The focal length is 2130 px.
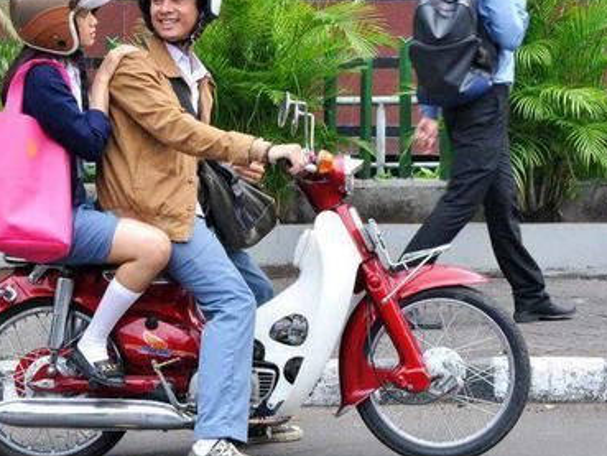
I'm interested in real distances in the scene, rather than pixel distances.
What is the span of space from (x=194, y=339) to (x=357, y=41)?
4.19 m

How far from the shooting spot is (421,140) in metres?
8.61

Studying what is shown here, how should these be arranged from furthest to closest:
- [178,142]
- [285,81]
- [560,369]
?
[285,81]
[560,369]
[178,142]

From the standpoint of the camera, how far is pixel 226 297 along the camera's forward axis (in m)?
6.33

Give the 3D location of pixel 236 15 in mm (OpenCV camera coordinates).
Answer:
(-323, -1016, 10211)

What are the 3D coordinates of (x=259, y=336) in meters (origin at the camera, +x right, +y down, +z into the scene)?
(-0.13, 0.33, 6.48)

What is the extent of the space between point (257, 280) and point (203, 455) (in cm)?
71

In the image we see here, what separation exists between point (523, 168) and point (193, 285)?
4.45m

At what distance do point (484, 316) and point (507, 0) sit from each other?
2264 millimetres

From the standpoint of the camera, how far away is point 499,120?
8.59 metres

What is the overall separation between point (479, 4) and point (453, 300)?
2244 mm

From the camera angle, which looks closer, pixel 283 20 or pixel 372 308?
pixel 372 308

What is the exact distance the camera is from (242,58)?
33.9 feet

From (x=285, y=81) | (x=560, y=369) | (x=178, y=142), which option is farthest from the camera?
(x=285, y=81)

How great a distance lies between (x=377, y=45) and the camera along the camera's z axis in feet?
35.2

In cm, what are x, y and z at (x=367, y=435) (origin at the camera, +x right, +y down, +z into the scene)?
(22, 70, 722)

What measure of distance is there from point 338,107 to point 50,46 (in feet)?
14.6

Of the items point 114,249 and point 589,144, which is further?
point 589,144

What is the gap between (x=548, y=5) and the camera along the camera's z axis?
34.3 ft

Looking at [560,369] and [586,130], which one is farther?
[586,130]

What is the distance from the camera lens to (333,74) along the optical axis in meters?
10.5

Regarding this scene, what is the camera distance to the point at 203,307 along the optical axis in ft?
20.9

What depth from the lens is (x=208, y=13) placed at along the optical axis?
256 inches
